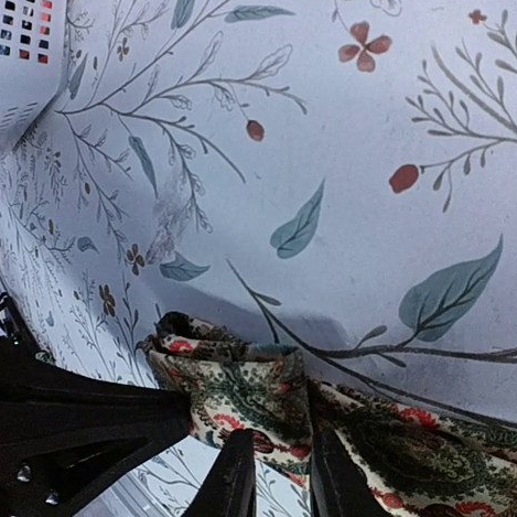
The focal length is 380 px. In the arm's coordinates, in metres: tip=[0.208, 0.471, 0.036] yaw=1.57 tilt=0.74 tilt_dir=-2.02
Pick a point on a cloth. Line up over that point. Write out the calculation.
Cloth: pixel (428, 464)
Going straight down, the gripper lands at: (312, 419)
Offset right in the image: about 0.037 m
Offset up in the image: about -0.002 m
Image right, in the arm's axes = (cos(yaw), sin(yaw)) = (cos(1.57), sin(1.57)) = (0.001, 1.000)
Image up, in the arm's axes = (-sin(yaw), cos(yaw)) = (-1.000, 0.001)
Move = offset right * image right + offset up * image up = 0.037 * (0.001, 1.000) + (-0.002) * (-1.000, 0.001) = (0.002, 0.037) m
Goal = tip + move = (0.208, 0.471) + (0.002, 0.037) = (0.210, 0.508) m
Length of the move = sqrt(0.002^2 + 0.037^2) = 0.037 m
Already lined up (within 0.02 m)? 0.037 >= 0.02, so no
